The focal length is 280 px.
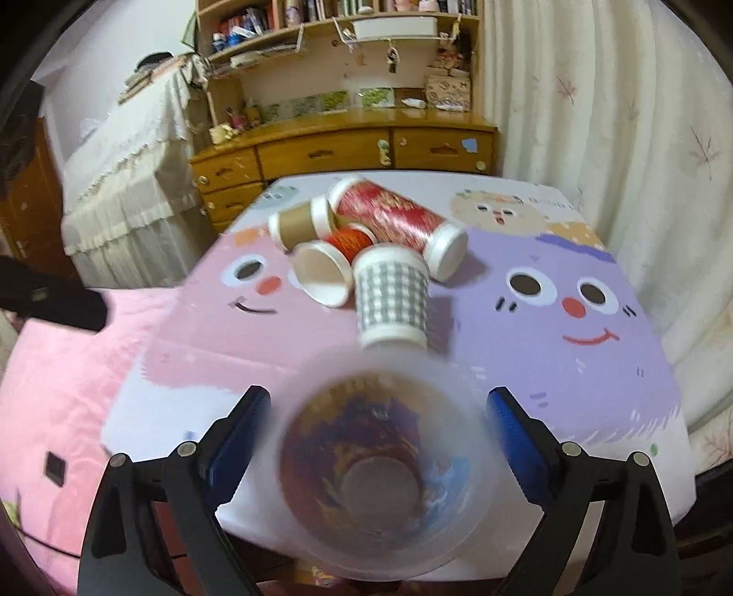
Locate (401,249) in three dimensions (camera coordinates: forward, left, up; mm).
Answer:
(221, -21, 53)

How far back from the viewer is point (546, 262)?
0.310 m

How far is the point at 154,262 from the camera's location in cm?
124.4

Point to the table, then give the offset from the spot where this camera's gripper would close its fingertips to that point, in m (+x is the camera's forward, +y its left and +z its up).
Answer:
(595, 404), offset (0.051, -0.189, -0.039)

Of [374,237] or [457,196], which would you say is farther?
[457,196]

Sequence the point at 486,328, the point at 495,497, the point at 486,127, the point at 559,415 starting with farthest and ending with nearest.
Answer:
the point at 486,127, the point at 486,328, the point at 559,415, the point at 495,497

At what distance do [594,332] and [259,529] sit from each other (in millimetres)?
346

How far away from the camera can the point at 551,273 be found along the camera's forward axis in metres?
0.296

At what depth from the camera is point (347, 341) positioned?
24.9 cm

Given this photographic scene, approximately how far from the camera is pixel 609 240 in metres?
0.367

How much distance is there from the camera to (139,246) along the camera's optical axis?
1165 mm

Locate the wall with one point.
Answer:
(106, 60)

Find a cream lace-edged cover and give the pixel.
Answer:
(123, 183)

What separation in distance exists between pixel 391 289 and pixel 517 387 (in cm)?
12.8

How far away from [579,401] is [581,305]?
127 mm

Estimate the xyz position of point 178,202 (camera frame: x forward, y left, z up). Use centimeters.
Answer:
(103.6, 94.8, 55.0)

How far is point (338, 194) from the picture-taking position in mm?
311

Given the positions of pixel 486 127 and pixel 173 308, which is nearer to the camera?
pixel 173 308

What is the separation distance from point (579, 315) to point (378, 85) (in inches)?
59.10

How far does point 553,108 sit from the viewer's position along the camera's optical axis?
414mm

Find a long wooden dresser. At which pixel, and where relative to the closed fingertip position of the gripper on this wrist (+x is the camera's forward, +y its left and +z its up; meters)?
[347,146], offset (0.739, 0.099, 0.635)
